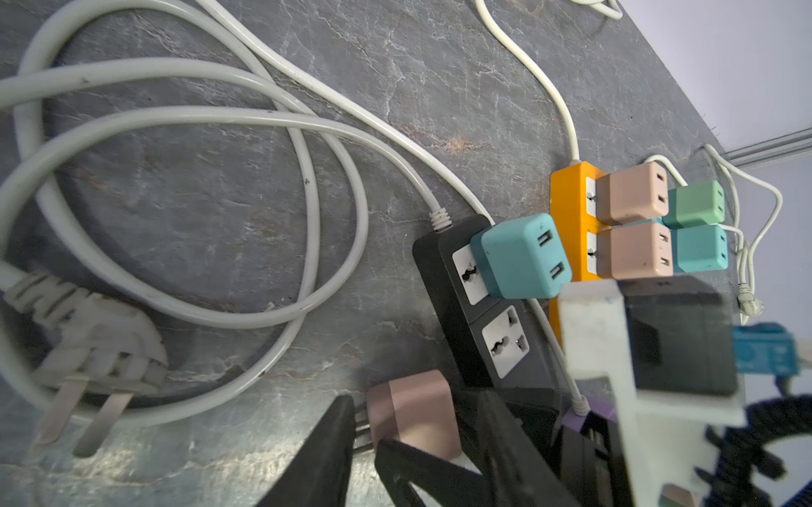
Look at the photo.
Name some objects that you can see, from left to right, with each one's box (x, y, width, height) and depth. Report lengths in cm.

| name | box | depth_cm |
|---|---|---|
| white power plug | [4, 273, 163, 184] | 10.1 |
| black power strip | [412, 215, 142, 172] | 18.6 |
| white power plug | [452, 245, 36, 60] | 18.4 |
| teal charger | [470, 213, 102, 86] | 15.3 |
| white power cable | [475, 0, 105, 161] | 25.6 |
| white power plug | [482, 305, 47, 74] | 19.5 |
| orange power strip | [549, 162, 58, 181] | 26.0 |
| white power cable | [645, 144, 138, 181] | 52.3 |
| green charger | [663, 180, 62, 49] | 30.7 |
| teal charger | [672, 225, 57, 48] | 29.6 |

